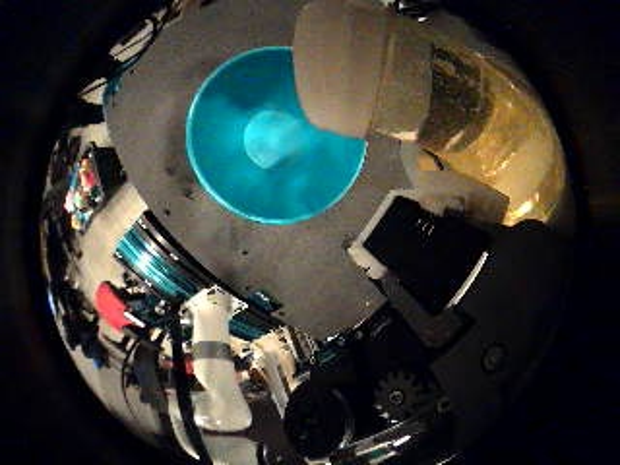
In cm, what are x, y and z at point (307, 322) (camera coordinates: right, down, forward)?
(-0.6, 25.4, 36.3)

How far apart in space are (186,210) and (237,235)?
3.20 inches

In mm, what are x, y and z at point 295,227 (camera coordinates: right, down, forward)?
(-23, -3, 241)

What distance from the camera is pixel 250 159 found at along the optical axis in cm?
16.4

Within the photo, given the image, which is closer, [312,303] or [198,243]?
[198,243]

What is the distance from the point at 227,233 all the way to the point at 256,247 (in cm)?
5.0

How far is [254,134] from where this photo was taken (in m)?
0.156

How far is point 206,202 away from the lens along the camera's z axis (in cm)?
17.3

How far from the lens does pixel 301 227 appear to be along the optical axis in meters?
0.246

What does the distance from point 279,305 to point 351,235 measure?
8.48 inches

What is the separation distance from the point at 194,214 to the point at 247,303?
1.129 feet

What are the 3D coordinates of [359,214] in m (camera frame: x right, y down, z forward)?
(0.099, -0.030, 0.284)

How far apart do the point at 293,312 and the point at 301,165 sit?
0.319 m

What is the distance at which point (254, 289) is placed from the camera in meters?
0.257

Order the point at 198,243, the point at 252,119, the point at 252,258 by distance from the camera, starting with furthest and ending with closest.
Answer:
the point at 252,258 → the point at 198,243 → the point at 252,119

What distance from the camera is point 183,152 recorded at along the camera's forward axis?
0.137m

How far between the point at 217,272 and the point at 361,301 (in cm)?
40.7

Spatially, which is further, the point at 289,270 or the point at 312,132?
the point at 289,270

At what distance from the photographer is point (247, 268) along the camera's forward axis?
23.4 centimetres

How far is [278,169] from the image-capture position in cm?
17.8

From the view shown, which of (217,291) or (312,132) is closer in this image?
(312,132)

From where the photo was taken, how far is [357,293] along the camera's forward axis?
0.395m

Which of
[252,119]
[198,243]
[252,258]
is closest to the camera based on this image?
[252,119]
